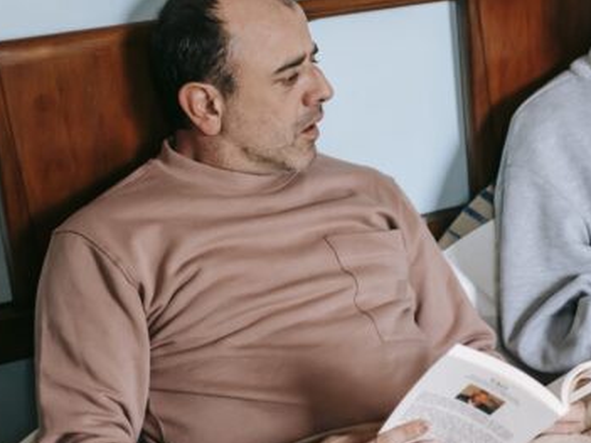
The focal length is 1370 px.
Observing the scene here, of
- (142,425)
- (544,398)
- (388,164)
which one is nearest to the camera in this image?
(544,398)

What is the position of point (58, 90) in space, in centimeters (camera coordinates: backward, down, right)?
(-184, -17, -31)

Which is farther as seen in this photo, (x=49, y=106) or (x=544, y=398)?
(x=49, y=106)

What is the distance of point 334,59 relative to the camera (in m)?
2.09

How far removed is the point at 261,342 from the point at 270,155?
250 millimetres

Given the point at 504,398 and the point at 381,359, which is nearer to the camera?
the point at 504,398

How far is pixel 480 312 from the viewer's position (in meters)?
2.11

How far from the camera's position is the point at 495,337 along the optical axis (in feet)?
6.79

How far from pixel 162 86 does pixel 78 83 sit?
112 mm

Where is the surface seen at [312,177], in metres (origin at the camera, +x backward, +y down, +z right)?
(-1.89, -0.06, 0.02)

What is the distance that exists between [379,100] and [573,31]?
38 cm

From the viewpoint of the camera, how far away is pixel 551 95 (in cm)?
213

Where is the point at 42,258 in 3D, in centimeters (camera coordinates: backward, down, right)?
(-189, 5, -34)

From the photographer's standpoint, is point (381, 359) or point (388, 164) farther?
point (388, 164)

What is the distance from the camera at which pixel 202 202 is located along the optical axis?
1.79 metres

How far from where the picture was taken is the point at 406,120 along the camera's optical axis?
2.17m

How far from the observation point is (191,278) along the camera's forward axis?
1.77 meters

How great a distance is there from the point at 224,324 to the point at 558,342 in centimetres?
52

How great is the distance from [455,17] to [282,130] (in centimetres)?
48

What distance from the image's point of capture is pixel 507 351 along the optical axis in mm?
2086

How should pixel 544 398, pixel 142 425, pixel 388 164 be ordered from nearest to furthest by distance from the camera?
pixel 544 398 → pixel 142 425 → pixel 388 164

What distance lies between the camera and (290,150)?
184cm

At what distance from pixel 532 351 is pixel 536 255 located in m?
0.15
